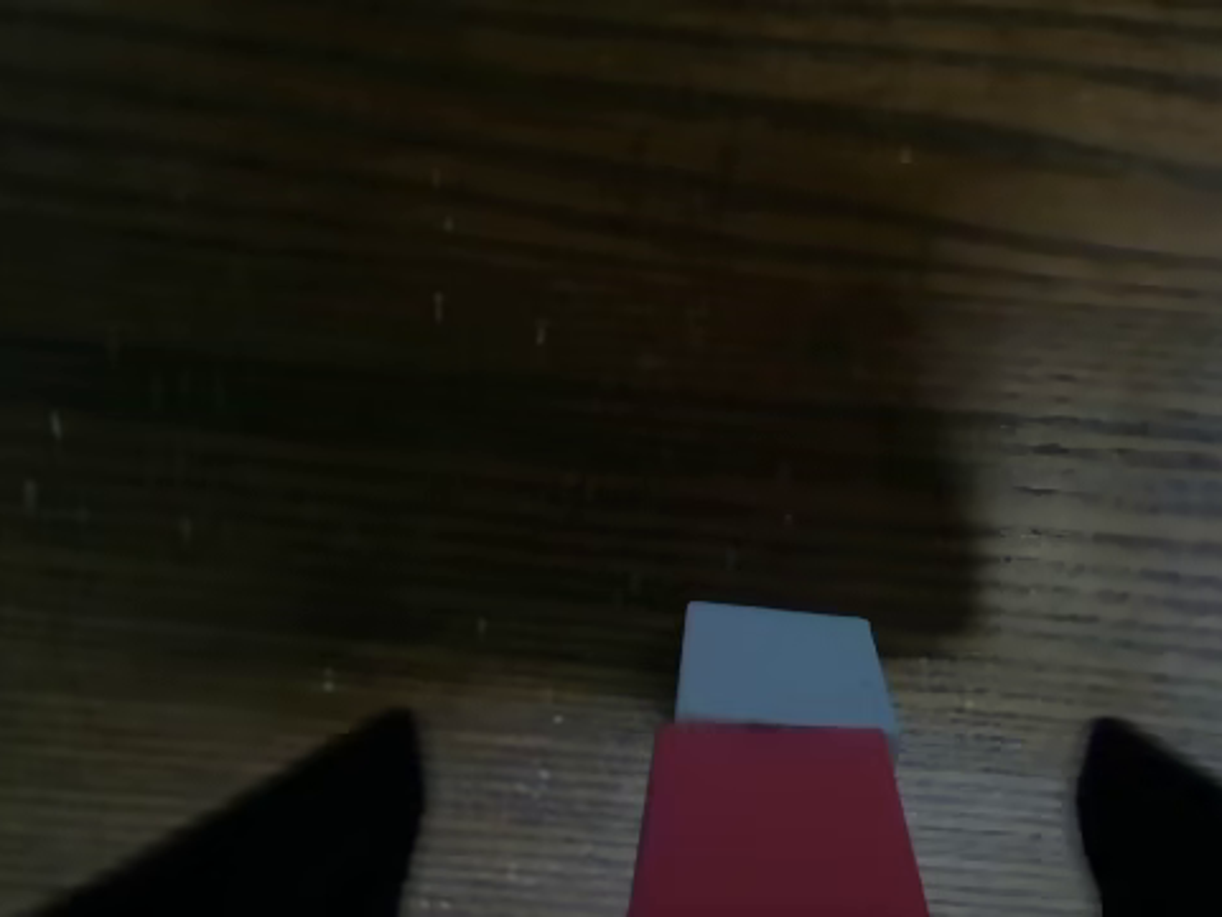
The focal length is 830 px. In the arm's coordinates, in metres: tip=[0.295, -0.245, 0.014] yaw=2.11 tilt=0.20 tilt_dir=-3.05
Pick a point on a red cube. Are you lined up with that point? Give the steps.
Red cube: pixel (780, 821)
Going straight down, the gripper lands at: (735, 663)
Gap right in the picture ≈ 0.004 m
Gap up in the picture ≈ 0.007 m, after correcting for the viewing angle (in raw pixels, the point is below the landing spot)
Picture right, in the arm's axes = (cos(yaw), sin(yaw)) = (cos(2.11), sin(2.11)) = (-0.513, 0.858)
Picture up, in the arm's axes = (-sin(yaw), cos(yaw)) = (-0.858, -0.513)
Move = gap right × picture right + gap up × picture up = 0.004 × (-0.513, 0.858) + 0.007 × (-0.858, -0.513) = (-0.008, 0.000) m
Goal = tip + move = (0.295, -0.245) + (-0.008, 0.000) = (0.287, -0.245) m
Length of the move = √((-0.008)² + 0.000²) = 0.008 m
Lined up (within 0.02 m)? 0.008 < 0.02, so yes
